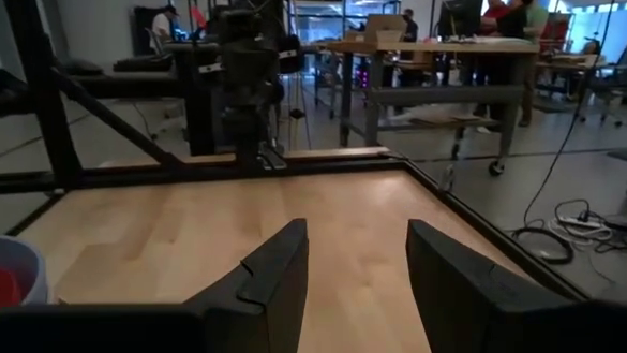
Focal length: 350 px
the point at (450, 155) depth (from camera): 3.30 meters.
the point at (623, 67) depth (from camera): 4.38 meters.
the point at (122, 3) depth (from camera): 4.49 meters.
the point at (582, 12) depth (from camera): 4.83 meters.
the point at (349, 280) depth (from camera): 0.45 meters.
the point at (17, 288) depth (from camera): 0.23 meters.
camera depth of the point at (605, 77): 4.54 meters.
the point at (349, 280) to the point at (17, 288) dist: 0.33 meters.
